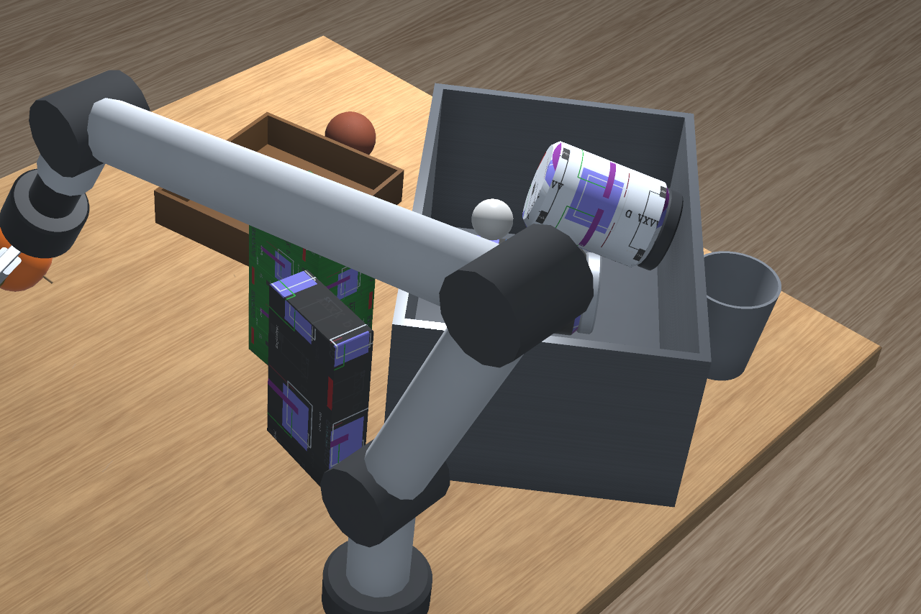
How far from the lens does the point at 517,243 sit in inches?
38.09

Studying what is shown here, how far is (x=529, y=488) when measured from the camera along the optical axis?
53.99 inches

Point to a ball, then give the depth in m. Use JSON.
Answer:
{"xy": [352, 131], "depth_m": 1.700}

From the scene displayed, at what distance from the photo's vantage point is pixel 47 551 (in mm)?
1271

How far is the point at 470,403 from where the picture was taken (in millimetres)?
1036

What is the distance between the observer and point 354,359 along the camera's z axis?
1263 mm

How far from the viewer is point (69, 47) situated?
3154 mm

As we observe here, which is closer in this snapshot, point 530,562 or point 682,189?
point 530,562

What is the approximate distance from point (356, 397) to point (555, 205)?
291mm

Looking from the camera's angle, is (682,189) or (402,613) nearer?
(402,613)

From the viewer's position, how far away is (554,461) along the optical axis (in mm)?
1348

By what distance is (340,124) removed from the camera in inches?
67.07

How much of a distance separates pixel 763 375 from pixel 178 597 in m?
0.609

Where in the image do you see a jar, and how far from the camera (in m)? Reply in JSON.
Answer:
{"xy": [604, 206], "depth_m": 1.456}

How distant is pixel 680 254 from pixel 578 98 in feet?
5.752

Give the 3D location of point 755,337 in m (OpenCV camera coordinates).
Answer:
(0.278, 0.029, 1.476)

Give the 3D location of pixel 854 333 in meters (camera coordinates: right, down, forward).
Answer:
(0.399, 0.027, 1.584)

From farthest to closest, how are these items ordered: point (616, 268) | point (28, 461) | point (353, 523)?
point (616, 268) → point (28, 461) → point (353, 523)

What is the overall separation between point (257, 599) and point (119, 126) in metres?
0.389
